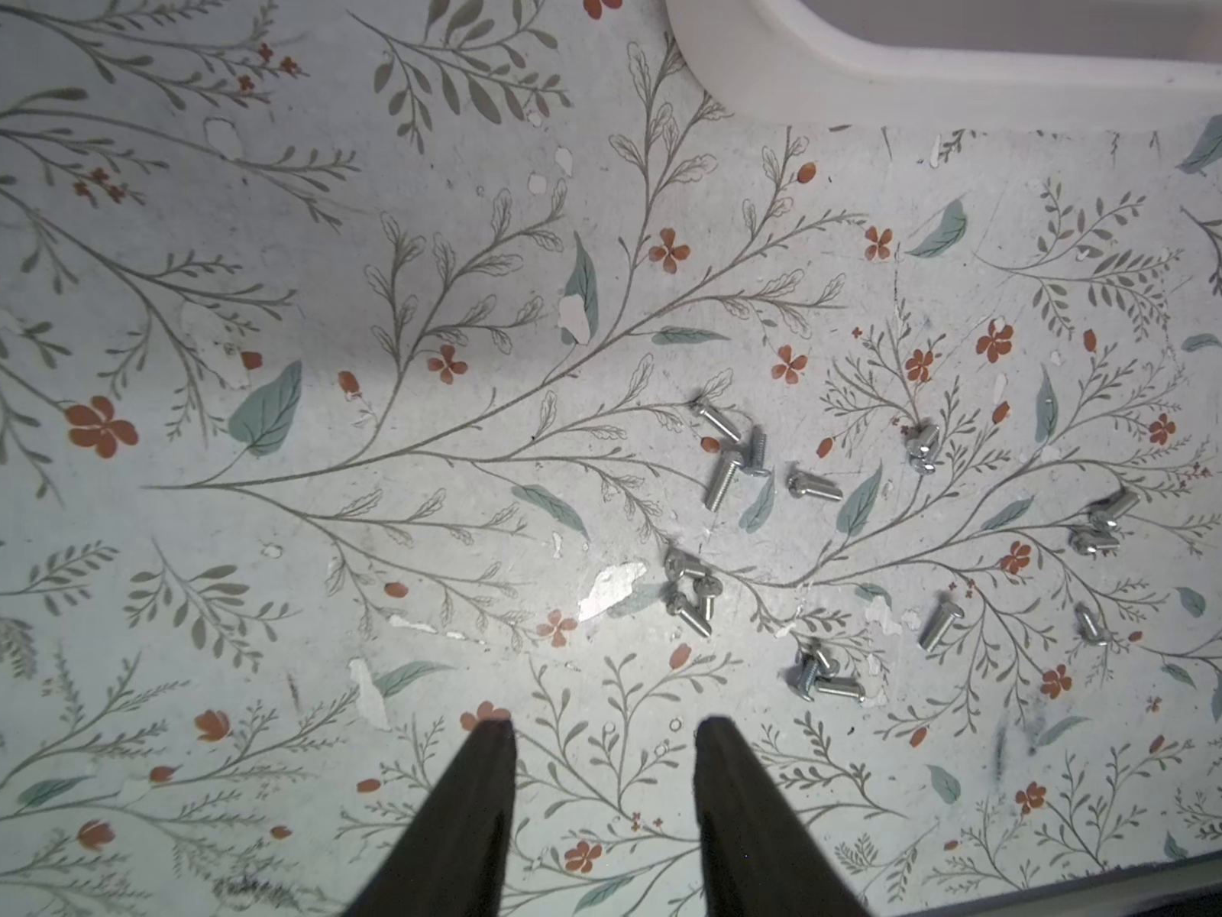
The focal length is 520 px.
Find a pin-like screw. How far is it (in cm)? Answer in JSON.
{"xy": [733, 463], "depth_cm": 19.6}
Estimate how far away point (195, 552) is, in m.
0.17
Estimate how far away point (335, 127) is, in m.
0.16
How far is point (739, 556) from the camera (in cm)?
20.8
